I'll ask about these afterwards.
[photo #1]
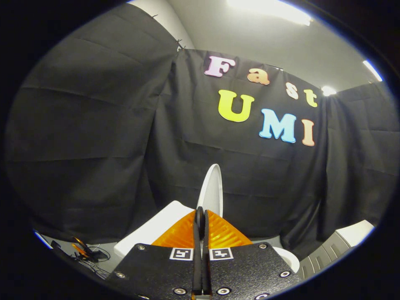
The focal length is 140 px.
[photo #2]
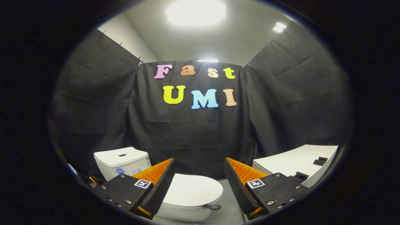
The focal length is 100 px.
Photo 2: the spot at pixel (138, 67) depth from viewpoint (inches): 52.0
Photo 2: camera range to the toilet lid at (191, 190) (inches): 15.5
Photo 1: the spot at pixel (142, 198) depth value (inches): 36.9
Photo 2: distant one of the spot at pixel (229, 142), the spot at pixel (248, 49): spot at pixel (248, 49)
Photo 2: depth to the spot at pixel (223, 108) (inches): 53.6
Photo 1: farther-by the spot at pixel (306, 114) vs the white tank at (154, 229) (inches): 30.2
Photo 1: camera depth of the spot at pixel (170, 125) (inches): 41.1
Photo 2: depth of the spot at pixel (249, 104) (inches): 51.9
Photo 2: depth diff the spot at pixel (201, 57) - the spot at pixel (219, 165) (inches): 66.6
